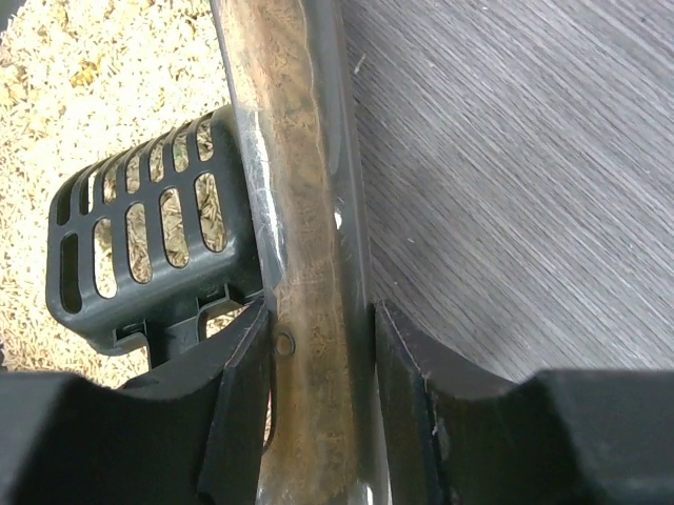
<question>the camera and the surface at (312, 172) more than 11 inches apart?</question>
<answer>no</answer>
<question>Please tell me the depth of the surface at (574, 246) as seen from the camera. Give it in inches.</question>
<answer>7.1 inches</answer>
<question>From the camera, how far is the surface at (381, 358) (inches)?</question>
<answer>4.6 inches</answer>
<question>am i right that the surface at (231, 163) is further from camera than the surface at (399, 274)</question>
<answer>no</answer>
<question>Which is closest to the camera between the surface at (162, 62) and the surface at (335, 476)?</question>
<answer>the surface at (335, 476)</answer>
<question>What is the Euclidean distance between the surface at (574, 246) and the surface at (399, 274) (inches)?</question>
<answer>3.1 inches</answer>
